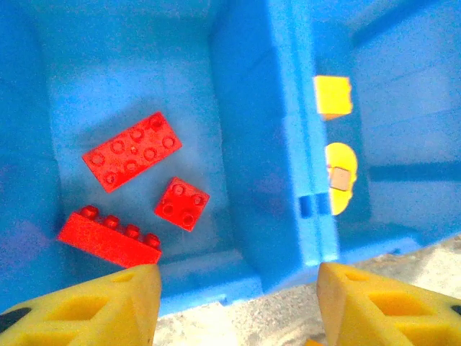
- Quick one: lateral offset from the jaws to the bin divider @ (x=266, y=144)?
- For the bin divider @ (x=266, y=144): 1.7 centimeters right.
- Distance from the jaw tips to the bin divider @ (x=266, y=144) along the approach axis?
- 8.8 centimeters from the fingertips.
